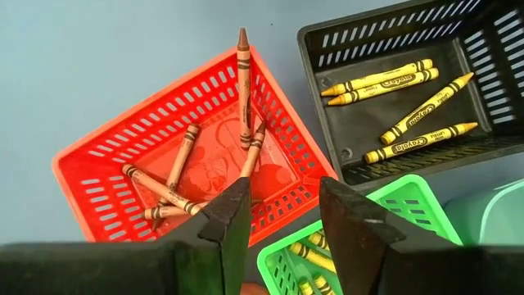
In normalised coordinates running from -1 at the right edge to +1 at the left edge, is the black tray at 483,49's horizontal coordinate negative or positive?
negative
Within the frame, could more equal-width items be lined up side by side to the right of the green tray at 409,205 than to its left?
no
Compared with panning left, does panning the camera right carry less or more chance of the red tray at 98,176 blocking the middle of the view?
less
